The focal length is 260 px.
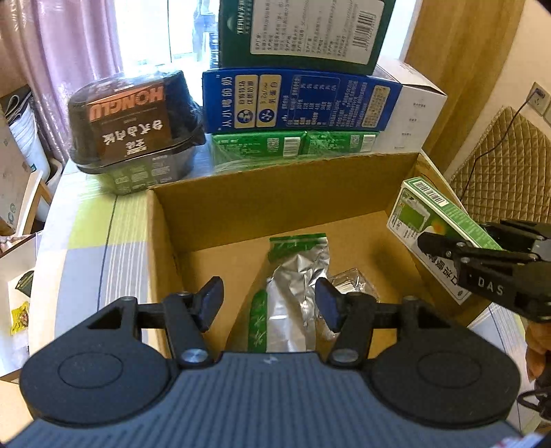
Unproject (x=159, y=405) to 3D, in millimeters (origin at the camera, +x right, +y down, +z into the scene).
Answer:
(-24, 39, 40)

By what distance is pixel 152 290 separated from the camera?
16.9 centimetres

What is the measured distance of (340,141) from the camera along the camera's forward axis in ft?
1.265

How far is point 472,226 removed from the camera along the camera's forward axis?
0.630 feet

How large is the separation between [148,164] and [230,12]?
0.781 ft

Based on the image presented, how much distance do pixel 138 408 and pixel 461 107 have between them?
1.033 m

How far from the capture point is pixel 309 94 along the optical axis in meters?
0.311

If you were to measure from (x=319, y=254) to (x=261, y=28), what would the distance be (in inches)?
10.61

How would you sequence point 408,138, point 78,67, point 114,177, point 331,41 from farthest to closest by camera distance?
point 78,67 > point 408,138 > point 114,177 > point 331,41

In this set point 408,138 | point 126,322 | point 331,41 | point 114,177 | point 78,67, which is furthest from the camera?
point 78,67

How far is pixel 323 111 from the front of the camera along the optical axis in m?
0.340

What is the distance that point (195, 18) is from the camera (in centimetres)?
117.0

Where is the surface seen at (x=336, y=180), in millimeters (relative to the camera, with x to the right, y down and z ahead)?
(78, -48, 305)

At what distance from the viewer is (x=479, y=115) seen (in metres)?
0.706

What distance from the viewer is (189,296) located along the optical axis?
0.334ft

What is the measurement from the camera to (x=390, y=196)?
382 mm

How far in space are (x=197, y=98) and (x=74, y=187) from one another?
29.4cm

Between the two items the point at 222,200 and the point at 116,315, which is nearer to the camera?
the point at 116,315

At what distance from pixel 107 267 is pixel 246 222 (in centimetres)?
21.2

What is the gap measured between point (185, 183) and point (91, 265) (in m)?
0.217

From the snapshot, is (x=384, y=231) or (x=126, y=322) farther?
(x=384, y=231)

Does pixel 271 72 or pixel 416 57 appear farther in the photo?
pixel 416 57

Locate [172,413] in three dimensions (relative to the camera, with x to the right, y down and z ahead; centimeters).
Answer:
(-2.0, 4.0, 3.9)
